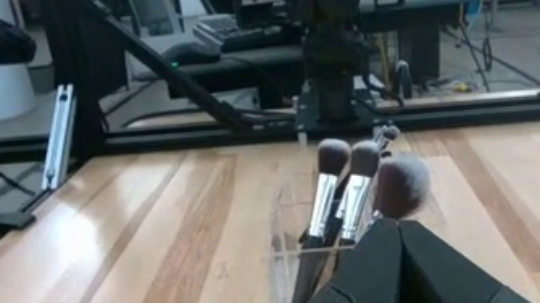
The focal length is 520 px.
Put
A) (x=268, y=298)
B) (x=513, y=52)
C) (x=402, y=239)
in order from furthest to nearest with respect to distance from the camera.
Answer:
1. (x=513, y=52)
2. (x=268, y=298)
3. (x=402, y=239)

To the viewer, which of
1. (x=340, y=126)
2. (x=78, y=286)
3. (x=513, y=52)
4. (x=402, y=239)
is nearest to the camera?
(x=402, y=239)

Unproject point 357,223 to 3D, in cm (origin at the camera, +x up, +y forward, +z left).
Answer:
(-4.7, 34.3, -5.8)

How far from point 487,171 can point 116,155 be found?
1.650ft

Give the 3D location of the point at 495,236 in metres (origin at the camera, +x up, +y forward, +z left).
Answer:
(-0.076, 0.443, -0.201)

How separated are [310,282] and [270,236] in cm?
16.5

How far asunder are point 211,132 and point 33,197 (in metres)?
0.24

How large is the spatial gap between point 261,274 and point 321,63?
372 millimetres

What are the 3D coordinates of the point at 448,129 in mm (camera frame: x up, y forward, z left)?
(31, 718, -255)

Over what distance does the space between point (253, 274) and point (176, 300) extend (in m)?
0.06

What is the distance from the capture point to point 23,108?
437.5 cm

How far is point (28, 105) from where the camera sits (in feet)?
14.47

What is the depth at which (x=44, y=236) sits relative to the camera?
0.56 m

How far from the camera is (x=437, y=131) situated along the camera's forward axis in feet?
2.35

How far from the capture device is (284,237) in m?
0.48

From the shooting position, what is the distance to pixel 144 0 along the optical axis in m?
3.38

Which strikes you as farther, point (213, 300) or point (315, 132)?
point (315, 132)

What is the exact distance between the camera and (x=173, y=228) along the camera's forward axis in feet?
1.78

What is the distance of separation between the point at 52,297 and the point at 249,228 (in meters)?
0.17

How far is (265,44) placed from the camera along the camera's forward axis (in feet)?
3.74

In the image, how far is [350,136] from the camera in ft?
2.40

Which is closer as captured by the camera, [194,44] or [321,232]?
[321,232]

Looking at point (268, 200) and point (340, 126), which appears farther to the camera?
point (340, 126)
